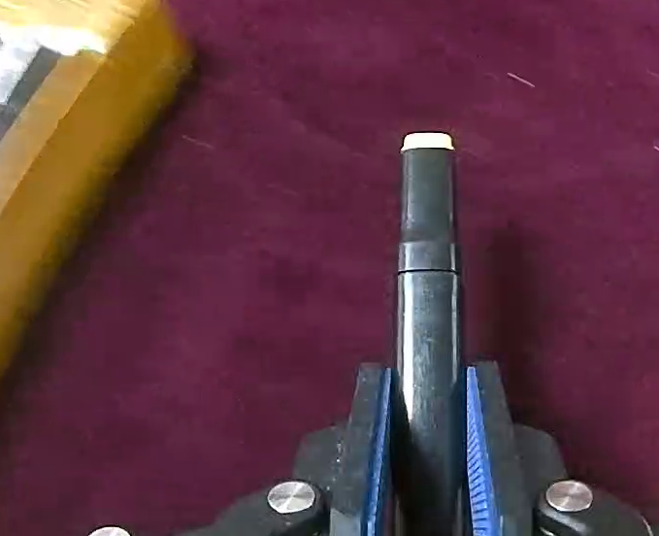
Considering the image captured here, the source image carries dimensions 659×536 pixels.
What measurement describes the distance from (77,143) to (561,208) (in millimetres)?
171

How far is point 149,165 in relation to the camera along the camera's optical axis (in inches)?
8.76

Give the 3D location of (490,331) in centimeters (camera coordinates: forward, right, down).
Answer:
(15.7, 4.3, 1.8)

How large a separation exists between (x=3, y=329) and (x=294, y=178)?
0.122 m

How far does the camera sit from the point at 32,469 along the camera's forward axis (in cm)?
17.9

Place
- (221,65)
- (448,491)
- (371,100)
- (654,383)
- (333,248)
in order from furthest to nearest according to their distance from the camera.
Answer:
(221,65)
(371,100)
(333,248)
(654,383)
(448,491)

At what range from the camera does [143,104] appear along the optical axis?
22.8 centimetres

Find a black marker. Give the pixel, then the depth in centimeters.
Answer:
(427, 313), 11.9 centimeters

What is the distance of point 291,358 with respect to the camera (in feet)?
0.561

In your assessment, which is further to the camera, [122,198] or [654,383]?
[122,198]

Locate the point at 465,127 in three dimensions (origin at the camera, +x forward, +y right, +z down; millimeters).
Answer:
(189, 44, -46)

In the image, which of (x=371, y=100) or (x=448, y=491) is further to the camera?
(x=371, y=100)

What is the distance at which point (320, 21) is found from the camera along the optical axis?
0.763 ft

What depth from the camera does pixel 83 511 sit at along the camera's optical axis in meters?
0.168

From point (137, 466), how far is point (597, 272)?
14.7cm

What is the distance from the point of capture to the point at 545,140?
0.178 m

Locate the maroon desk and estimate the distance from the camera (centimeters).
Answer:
(511, 42), 20.0 centimeters

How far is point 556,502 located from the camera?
0.231ft

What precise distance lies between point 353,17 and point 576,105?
0.100 meters
